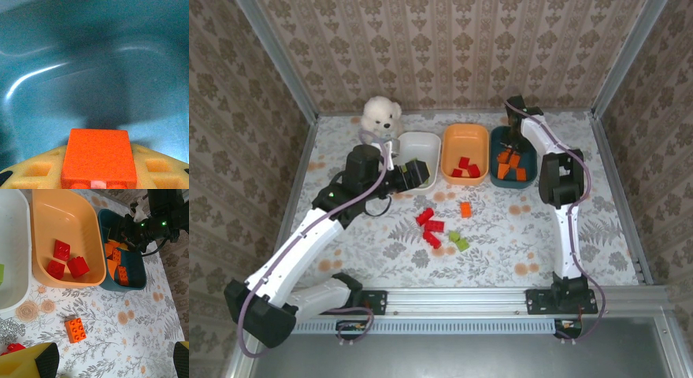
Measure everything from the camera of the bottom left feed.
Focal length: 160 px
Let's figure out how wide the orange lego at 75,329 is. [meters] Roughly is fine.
Approximately 0.04 meters.
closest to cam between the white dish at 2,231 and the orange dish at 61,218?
The white dish is closest.
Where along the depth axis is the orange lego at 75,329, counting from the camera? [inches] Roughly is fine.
14 inches from the camera.
